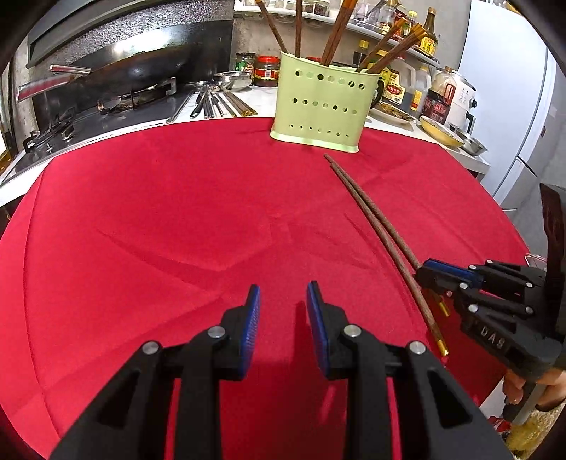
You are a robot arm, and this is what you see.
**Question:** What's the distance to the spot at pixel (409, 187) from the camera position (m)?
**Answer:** About 0.270 metres.

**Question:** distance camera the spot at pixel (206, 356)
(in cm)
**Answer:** About 6.4 centimetres.

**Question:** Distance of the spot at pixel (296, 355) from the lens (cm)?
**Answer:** About 12.2 centimetres.

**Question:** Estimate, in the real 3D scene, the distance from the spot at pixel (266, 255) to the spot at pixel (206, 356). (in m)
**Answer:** About 0.109 metres.

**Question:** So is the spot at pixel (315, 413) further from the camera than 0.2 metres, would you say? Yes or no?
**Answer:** No.

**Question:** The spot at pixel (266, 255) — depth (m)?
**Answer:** About 0.169 metres.

